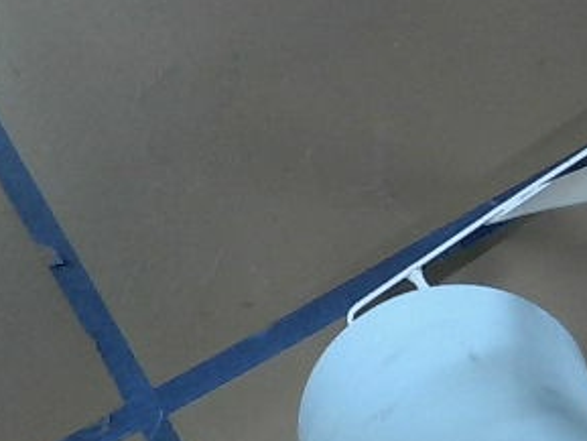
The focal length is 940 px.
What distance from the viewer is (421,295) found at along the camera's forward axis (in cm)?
21.7

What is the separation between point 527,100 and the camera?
1.035 feet

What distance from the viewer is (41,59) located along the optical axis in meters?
0.323

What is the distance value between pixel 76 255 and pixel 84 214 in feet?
0.045

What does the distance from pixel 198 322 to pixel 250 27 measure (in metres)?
0.098

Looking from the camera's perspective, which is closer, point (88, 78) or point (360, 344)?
point (360, 344)

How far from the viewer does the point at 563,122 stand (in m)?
0.314

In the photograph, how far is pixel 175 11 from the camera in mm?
322

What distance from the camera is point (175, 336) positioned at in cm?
31.6

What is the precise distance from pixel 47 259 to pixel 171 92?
0.068 m

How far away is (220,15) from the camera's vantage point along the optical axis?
0.322m

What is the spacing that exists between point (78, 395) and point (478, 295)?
0.158 metres

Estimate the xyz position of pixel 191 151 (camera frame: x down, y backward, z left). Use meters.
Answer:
(-0.022, -0.320, 0.033)

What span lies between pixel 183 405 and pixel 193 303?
1.34 inches

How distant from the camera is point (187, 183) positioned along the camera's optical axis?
12.56 inches

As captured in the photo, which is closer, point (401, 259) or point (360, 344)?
point (360, 344)

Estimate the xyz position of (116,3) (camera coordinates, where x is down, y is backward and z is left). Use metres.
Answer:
(-0.070, -0.323, 0.057)

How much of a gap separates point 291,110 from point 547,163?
3.42 inches

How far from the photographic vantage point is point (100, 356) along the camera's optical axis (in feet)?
1.041

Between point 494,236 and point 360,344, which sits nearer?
point 360,344

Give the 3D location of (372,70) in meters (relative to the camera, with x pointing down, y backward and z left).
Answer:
(-0.049, -0.318, -0.026)
